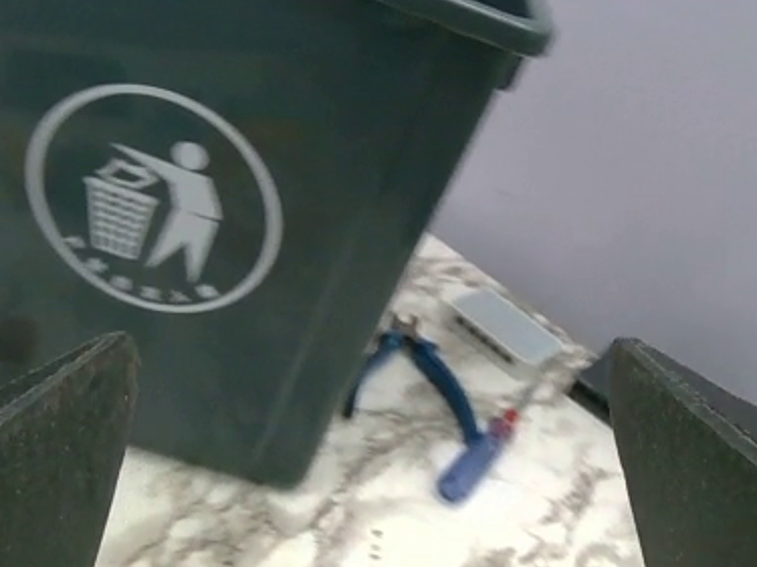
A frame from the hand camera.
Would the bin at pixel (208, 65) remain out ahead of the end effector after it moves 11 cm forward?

Yes.

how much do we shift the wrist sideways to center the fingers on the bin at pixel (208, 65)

Left: 8.4 cm.

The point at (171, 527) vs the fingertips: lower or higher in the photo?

Lower.

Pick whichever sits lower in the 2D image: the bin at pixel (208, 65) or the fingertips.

The fingertips.

